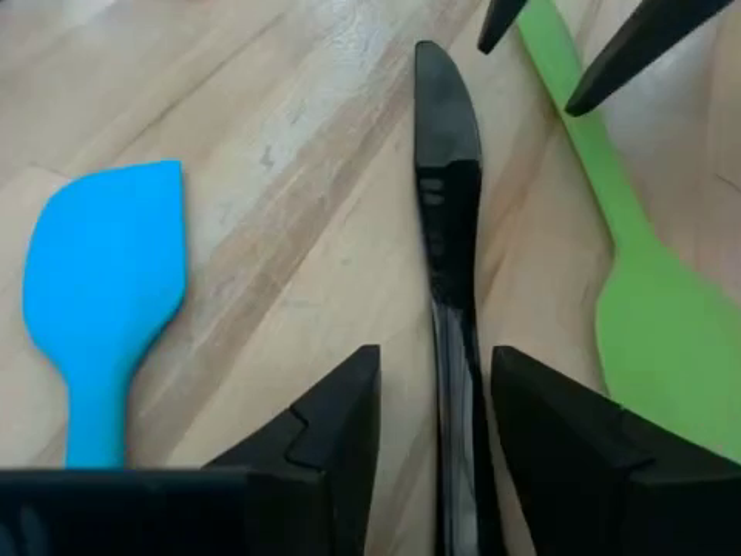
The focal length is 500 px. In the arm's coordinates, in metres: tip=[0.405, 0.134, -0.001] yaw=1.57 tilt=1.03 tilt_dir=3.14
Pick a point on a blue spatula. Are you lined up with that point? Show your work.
Blue spatula: at (105, 286)
Spot straight below the gripper: (433, 365)
Offset right in the image ≈ -0.074 m
Offset up in the image ≈ 0.016 m
Image right, in the arm's axes = (cos(yaw), sin(yaw)) = (cos(1.57), sin(1.57)) = (0.001, 1.000)
Image up, in the arm's axes = (-sin(yaw), cos(yaw)) = (-1.000, 0.001)
Move = offset right × image right + offset up × image up = -0.074 × (0.001, 1.000) + 0.016 × (-1.000, 0.001) = (-0.016, -0.074) m
Goal = tip + move = (0.405, 0.134) + (-0.016, -0.074) = (0.389, 0.060) m
Length of the move = √((-0.016)² + (-0.074)²) = 0.076 m
Lined up (within 0.02 m)? 0.076 ≥ 0.02, so no
